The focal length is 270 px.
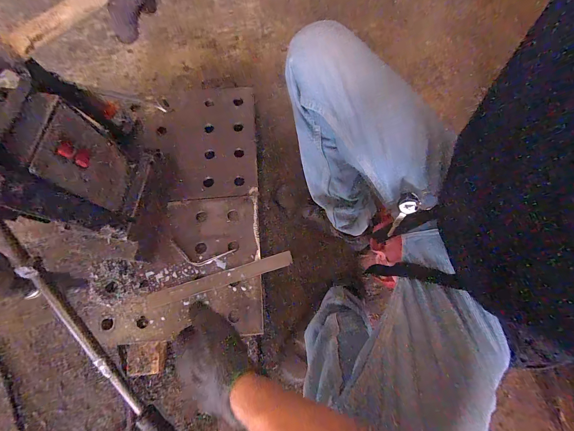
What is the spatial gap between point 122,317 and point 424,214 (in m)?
0.619

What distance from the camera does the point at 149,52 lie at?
1.483ft

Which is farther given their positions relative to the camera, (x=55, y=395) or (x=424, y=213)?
(x=55, y=395)

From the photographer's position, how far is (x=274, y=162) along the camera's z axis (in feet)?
2.150

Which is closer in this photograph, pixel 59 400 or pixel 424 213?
pixel 424 213

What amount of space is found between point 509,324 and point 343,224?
0.329m

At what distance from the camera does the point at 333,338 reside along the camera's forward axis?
43.2 centimetres

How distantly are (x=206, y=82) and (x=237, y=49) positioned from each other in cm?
8.7

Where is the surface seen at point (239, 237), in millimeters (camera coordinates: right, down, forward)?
(-109, 51, 617)

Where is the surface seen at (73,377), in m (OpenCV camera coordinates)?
(-0.495, 0.376, 0.626)

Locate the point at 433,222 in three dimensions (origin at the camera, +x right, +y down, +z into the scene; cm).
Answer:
(21.4, 1.0, 39.5)

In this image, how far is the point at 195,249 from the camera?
0.600 metres

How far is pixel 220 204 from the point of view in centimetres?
63.5

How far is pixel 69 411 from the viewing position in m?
0.607

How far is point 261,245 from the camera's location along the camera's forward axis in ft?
2.021

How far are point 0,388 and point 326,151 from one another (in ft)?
2.931

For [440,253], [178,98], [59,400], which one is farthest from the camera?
[59,400]

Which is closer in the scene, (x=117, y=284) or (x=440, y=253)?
(x=440, y=253)

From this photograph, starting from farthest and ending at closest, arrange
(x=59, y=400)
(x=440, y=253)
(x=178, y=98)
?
(x=59, y=400) > (x=178, y=98) > (x=440, y=253)

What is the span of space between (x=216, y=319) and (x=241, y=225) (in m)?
0.209

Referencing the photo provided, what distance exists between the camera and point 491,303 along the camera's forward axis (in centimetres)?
31.5

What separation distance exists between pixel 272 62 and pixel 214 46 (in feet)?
0.392

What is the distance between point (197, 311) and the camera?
0.583 metres
